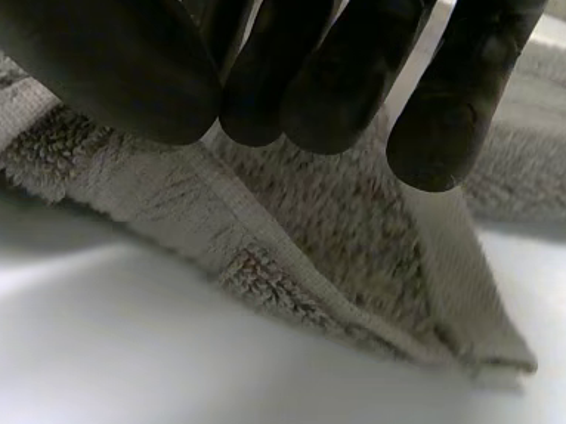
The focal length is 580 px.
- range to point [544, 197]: 18 centimetres
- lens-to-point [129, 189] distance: 12 centimetres
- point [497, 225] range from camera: 17 centimetres
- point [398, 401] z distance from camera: 11 centimetres
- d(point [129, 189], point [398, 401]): 7 centimetres
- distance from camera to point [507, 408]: 12 centimetres
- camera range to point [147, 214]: 13 centimetres
